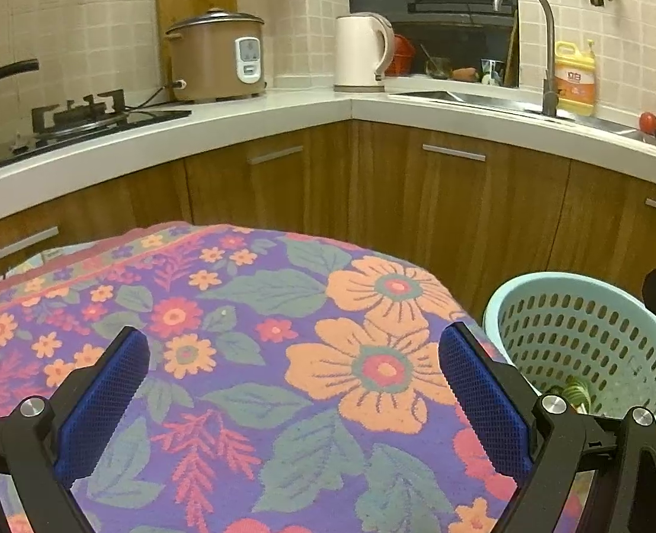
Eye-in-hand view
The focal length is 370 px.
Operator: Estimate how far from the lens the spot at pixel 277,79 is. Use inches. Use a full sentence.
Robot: The range from the camera to the spot at pixel 277,79 is 49.9 inches.
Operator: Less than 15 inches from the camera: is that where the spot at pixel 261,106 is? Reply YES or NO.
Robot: NO
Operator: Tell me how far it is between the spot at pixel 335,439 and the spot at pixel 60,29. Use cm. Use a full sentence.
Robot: The 3D distance between the spot at pixel 335,439 and the spot at pixel 60,29 comes to 110.5 centimeters.
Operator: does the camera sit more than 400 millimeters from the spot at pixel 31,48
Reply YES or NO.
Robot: YES
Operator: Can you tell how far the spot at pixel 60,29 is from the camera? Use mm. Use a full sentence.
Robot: The range from the camera to the spot at pixel 60,29 is 620 millimeters.
